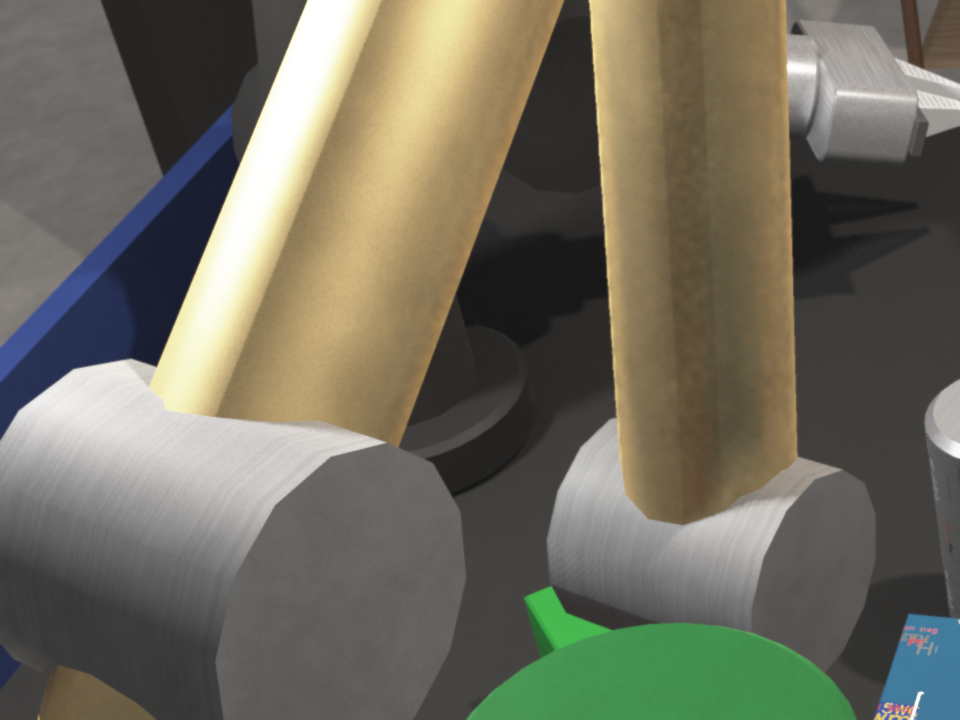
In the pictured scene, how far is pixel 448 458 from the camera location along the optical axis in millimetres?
1133

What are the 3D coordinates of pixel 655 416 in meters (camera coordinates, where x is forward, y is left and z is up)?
(0.754, -0.062, -0.020)

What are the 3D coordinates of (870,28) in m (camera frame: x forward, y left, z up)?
(1.203, -0.221, 0.188)

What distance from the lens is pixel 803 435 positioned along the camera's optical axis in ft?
3.688

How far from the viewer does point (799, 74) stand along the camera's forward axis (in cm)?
114.2

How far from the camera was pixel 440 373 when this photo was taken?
1142mm

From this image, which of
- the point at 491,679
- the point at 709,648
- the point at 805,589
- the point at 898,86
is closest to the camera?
the point at 709,648

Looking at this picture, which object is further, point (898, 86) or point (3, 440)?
point (898, 86)

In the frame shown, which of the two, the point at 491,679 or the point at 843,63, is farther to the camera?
the point at 843,63

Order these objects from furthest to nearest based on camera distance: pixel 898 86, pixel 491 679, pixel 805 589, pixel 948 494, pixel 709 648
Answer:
1. pixel 898 86
2. pixel 491 679
3. pixel 948 494
4. pixel 805 589
5. pixel 709 648

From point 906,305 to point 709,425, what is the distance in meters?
0.482

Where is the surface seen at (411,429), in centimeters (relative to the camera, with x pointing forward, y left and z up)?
(114.7, 3.7, -3.8)

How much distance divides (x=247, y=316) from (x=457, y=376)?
0.631 m

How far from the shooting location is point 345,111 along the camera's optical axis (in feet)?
1.764

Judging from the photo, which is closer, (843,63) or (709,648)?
(709,648)

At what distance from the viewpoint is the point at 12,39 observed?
3.578 metres

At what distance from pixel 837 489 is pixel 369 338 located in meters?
0.300

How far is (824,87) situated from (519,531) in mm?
288

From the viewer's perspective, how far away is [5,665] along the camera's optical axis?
1103 mm

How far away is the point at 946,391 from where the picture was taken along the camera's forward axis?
92.8 cm

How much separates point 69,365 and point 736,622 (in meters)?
0.499

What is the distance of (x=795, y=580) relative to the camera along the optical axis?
76.6 cm

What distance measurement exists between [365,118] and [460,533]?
10.7 centimetres
